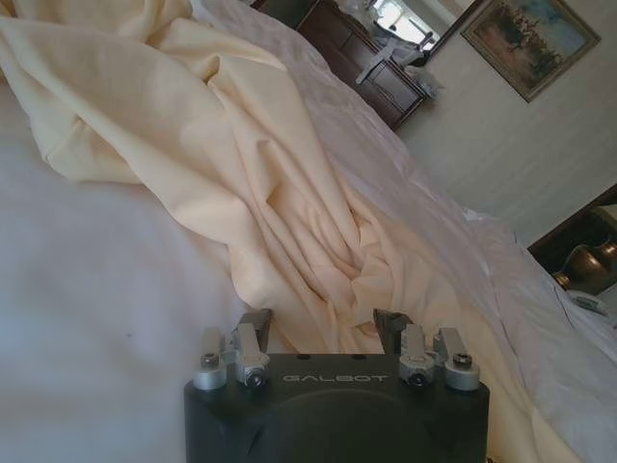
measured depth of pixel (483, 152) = 10.8 ft
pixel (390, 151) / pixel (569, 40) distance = 9.2 ft
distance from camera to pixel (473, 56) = 10.2 ft
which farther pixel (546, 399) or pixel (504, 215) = Pixel (504, 215)
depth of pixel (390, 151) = 3.7 ft
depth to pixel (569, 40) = 9.5 ft
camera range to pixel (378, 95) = 9.8 ft
